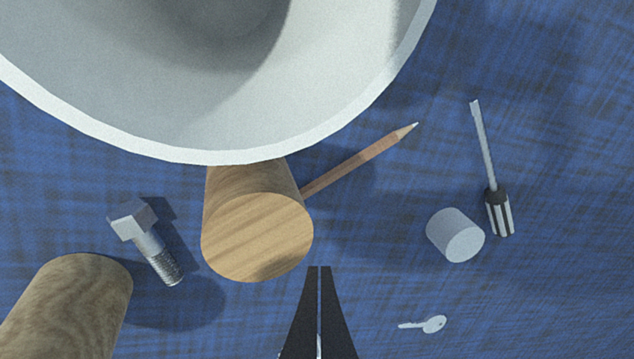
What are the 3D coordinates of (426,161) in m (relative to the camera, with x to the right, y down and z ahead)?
(0.072, -0.012, 0.207)

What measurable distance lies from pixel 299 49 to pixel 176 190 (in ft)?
0.38

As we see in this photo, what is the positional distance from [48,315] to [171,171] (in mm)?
80

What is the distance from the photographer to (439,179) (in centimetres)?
21.7

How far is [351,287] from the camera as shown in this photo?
24.5cm

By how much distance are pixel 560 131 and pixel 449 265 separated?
13.0cm

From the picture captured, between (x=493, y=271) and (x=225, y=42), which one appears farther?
(x=493, y=271)

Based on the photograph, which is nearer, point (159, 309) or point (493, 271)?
point (159, 309)

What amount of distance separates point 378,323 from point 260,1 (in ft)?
0.85

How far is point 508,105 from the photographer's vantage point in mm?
203

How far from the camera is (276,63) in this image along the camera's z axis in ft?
0.32

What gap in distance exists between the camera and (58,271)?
15.9cm

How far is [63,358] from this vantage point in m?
0.13

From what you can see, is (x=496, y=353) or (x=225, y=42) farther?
(x=496, y=353)

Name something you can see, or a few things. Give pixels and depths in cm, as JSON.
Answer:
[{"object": "screwdriver", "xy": [493, 191], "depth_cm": 22.3}, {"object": "key", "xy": [426, 324], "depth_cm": 29.0}, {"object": "cylinder", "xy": [254, 221], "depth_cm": 10.9}, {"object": "pencil", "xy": [354, 161], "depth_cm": 18.4}, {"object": "bolt", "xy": [143, 233], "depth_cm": 15.7}]

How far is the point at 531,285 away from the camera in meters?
0.31

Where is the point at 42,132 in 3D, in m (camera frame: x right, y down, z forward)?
(-0.124, -0.021, 0.142)

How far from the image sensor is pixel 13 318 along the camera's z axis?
0.14 meters
